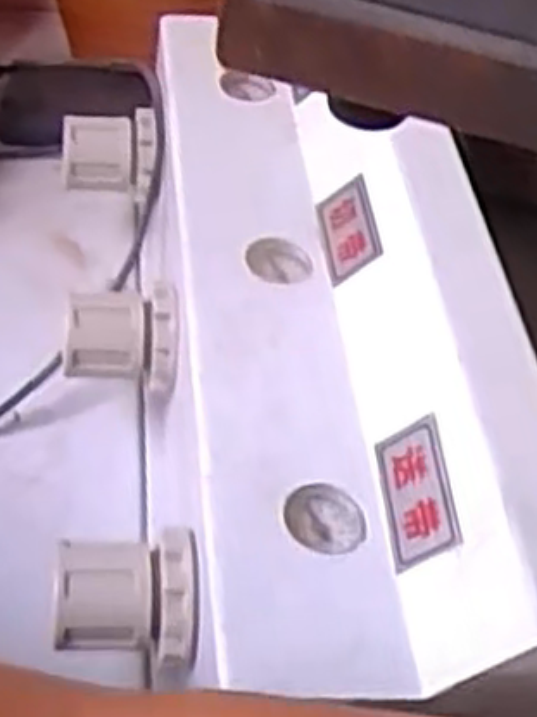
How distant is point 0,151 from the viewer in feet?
1.740

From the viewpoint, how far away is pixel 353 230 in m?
0.391

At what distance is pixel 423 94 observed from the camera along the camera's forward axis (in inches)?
6.00

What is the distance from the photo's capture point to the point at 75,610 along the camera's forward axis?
12.77 inches

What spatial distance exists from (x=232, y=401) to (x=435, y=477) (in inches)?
2.35

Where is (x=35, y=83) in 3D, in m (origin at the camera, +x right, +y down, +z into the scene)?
(-0.108, -0.128, 0.543)

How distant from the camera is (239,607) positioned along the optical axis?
304 millimetres

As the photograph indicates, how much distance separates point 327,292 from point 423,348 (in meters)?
0.048

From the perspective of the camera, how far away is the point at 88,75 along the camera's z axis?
0.539 m

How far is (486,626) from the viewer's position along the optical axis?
291mm

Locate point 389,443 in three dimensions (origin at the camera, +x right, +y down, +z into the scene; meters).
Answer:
(0.033, 0.022, 0.338)

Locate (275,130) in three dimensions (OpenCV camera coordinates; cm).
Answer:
(0.3, -8.5, 44.1)

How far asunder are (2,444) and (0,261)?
0.296 feet

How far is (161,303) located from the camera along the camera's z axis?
0.398 metres

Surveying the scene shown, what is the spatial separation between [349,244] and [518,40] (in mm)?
242

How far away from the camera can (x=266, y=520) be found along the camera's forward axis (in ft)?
1.048
